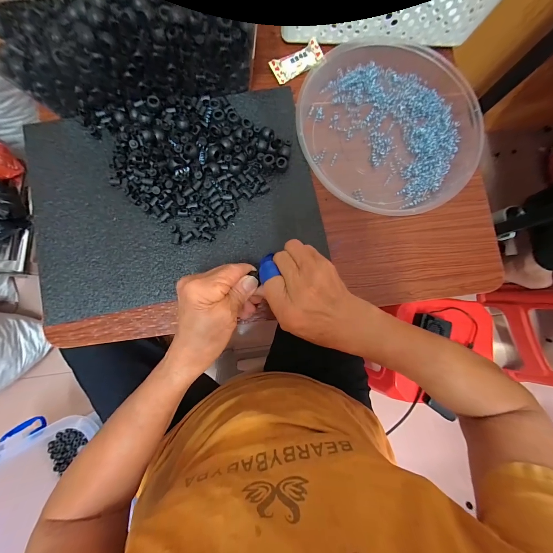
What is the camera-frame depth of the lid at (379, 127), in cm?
32.3
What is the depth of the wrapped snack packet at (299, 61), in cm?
33.9
